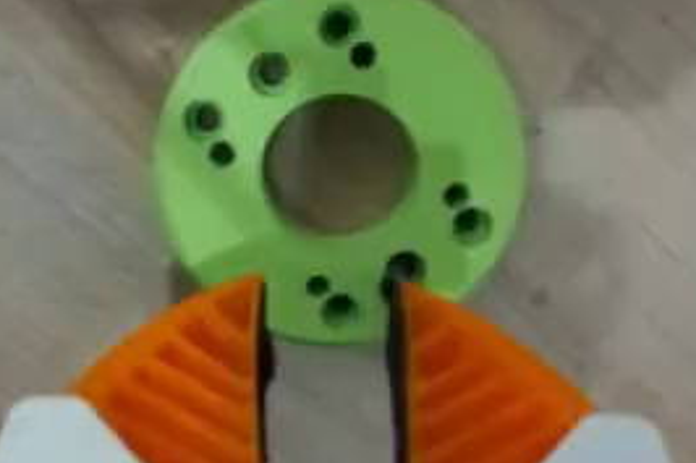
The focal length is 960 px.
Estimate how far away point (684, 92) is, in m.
0.247
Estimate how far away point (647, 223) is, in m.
0.256
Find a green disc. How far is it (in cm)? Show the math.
Position in the image: (333, 40)
Edges: (171, 242), (503, 76)
Size in the image = √((503 - 171)² + (242 - 76)²) = 371 px
Actual size ≈ 8.8 cm
Distance from the camera = focal length × actual size / size in the image = 960 × 8.8 / 371 = 22.8 cm
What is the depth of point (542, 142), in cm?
24.9
